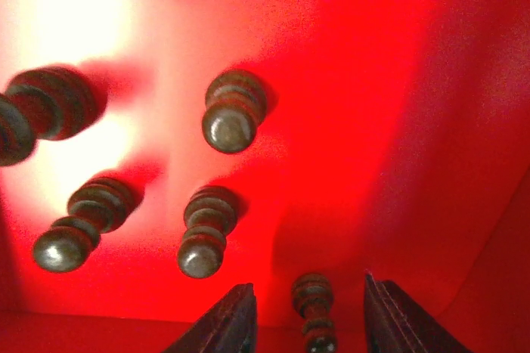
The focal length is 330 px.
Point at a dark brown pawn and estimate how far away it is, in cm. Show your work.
Position in the image: (100, 205)
Opposite edges: (41, 266), (123, 183)
Apparent size = √((123 - 41)² + (266 - 183)²) = 117 px
Physical size ≈ 2.9 cm
Distance = focal length · physical size / apparent size = 330 · 2.9 / 117 = 8.2 cm
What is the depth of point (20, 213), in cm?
9.4
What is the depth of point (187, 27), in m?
0.078
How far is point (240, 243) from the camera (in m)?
0.109
